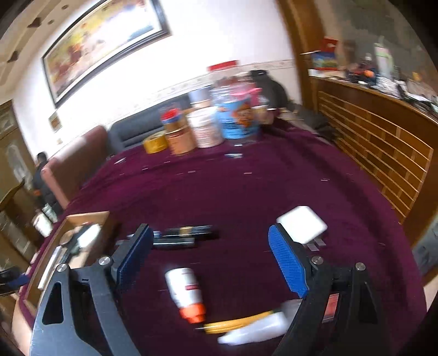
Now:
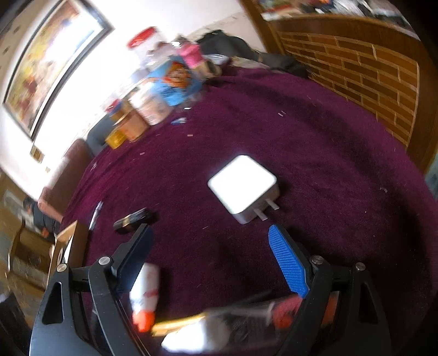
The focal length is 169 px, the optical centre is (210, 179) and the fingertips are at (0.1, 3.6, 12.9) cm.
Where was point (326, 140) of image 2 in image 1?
[353, 207]
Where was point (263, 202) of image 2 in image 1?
[312, 240]
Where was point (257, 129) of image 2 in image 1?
[306, 187]
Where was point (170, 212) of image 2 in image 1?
[229, 234]
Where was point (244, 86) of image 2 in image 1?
[297, 145]
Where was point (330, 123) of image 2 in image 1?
[357, 196]
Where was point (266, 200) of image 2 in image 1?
[314, 239]
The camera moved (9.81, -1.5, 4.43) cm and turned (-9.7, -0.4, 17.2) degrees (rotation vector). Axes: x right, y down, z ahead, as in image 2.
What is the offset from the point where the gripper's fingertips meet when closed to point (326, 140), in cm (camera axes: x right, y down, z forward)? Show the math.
In image 1: (353, 207)
Lens distortion: too large to triangulate
Estimated depth ~ 14.3 cm
Right of the camera ~ 12.2 cm
Down from the camera ~ -4.1 cm
Offset = (right, down, depth) - fingertips = (12.2, -4.1, 14.3) - (0.1, 3.6, 12.9) = (12.1, -7.7, 1.4) cm
Between the fingers? no
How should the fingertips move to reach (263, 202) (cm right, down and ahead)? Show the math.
In image 1: (312, 240)
Lens distortion: too large to triangulate
Estimated depth ~ 13.8 cm
Right of the camera ~ 4.5 cm
Down from the camera ~ 1.9 cm
Offset = (right, down, depth) - fingertips = (4.5, 1.9, 13.8) - (0.1, 3.6, 12.9) = (4.4, -1.7, 0.9) cm
Between the fingers? maybe
